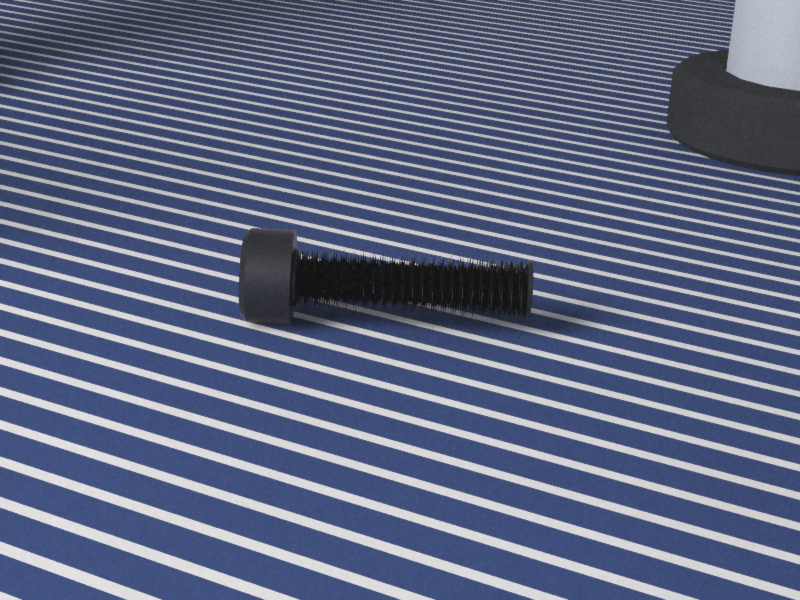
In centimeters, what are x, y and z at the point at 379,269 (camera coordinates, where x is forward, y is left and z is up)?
(47.9, 0.7, 1.0)

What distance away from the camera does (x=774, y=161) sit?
0.68m

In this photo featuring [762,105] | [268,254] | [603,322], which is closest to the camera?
[268,254]

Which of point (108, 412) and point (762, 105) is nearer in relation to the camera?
point (108, 412)

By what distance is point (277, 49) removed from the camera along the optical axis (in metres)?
0.88

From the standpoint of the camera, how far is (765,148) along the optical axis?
679 mm

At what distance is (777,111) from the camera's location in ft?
2.20

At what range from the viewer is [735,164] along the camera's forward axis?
692 millimetres

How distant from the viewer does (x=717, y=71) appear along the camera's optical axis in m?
0.72

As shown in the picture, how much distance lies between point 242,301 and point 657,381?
13.4 centimetres

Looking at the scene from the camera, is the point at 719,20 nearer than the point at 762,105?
No

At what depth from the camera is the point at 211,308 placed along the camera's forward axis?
0.50 meters

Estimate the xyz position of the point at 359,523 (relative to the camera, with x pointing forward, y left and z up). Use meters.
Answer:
(0.372, 0.010, -0.056)

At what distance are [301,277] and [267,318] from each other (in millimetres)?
17

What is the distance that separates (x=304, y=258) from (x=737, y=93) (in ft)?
0.94

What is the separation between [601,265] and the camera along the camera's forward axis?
55.7 cm

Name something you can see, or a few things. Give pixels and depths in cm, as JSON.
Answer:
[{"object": "bolt", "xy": [298, 279], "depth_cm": 47.9}]

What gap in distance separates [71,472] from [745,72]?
43.1 cm
